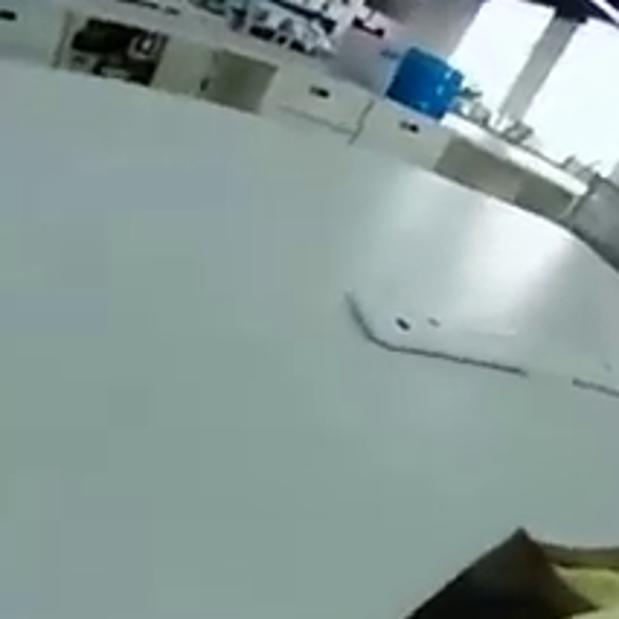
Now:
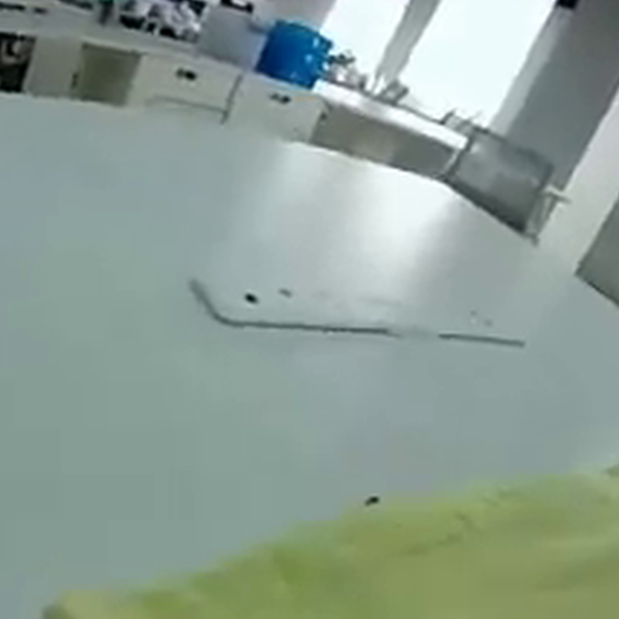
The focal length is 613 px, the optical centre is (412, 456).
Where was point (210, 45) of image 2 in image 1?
[342, 65]
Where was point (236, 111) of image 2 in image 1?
[365, 134]
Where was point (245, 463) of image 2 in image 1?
[395, 481]
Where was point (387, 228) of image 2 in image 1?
[523, 267]
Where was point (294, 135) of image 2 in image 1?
[423, 164]
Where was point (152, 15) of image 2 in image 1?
[283, 29]
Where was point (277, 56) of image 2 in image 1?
[408, 84]
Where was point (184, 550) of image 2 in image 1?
[338, 555]
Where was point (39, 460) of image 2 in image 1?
[201, 450]
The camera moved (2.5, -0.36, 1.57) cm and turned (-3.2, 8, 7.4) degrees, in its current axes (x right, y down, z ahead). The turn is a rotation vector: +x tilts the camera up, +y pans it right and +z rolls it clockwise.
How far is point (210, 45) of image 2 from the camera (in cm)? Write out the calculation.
In image 1: (342, 65)
Lens distortion: too large to triangulate
Depth ≈ 226.8 cm
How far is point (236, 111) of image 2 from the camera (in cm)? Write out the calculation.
In image 1: (365, 134)
Lens distortion: too large to triangulate
Depth ≈ 198.7 cm
